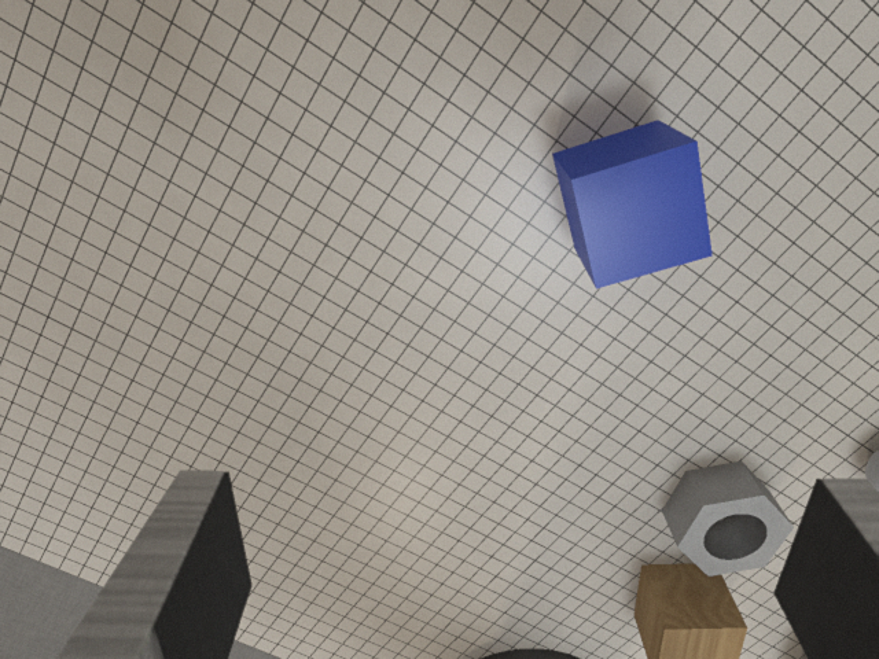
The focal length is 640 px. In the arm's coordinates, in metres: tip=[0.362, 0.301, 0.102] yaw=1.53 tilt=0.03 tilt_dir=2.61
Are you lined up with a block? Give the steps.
Block: at (635, 202)
Spot straight below the gripper: (472, 229)
Gap right in the picture ≈ 0.042 m
Gap up in the picture ≈ 0.019 m
Picture right, in the arm's axes = (cos(yaw), sin(yaw)) = (cos(1.53), sin(1.53)) = (0.041, 0.999)
Picture up, in the arm's axes = (-sin(yaw), cos(yaw)) = (-0.999, 0.041)
Move = gap right × picture right + gap up × picture up = 0.042 × (0.041, 0.999) + 0.019 × (-0.999, 0.041) = (-0.017, 0.043) m
New position = tip + move = (0.362, 0.301) + (-0.017, 0.043) = (0.345, 0.344) m
Distance to move = √((-0.017)² + 0.043²) = 0.046 m
Lined up (within 0.02 m)? 0.046 ≥ 0.02, so no
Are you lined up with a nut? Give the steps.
Nut: at (732, 533)
Spot straight below the gripper: (472, 229)
Gap right in the picture ≈ 0.110 m
Gap up in the picture ≈ -0.128 m
Picture right, in the arm's axes = (cos(yaw), sin(yaw)) = (cos(1.53), sin(1.53)) = (0.041, 0.999)
Picture up, in the arm's axes = (-sin(yaw), cos(yaw)) = (-0.999, 0.041)
Move = gap right × picture right + gap up × picture up = 0.110 × (0.041, 0.999) + (-0.128) × (-0.999, 0.041) = (0.132, 0.105) m
New position = tip + move = (0.362, 0.301) + (0.132, 0.105) = (0.494, 0.406) m
Distance to move = √(0.132² + 0.105²) = 0.169 m
Lined up (within 0.02 m)? 0.169 ≥ 0.02, so no
